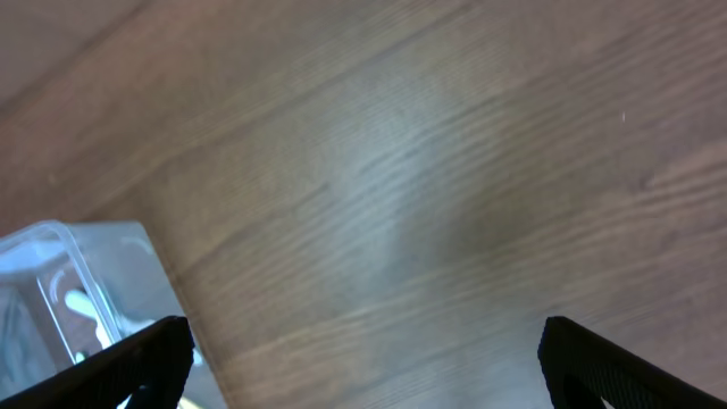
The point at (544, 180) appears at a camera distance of 0.319 meters.
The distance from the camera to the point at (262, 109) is 0.364 meters.
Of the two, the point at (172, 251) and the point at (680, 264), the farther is the point at (172, 251).
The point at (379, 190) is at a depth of 0.347 meters.
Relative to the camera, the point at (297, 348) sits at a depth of 0.374 meters.
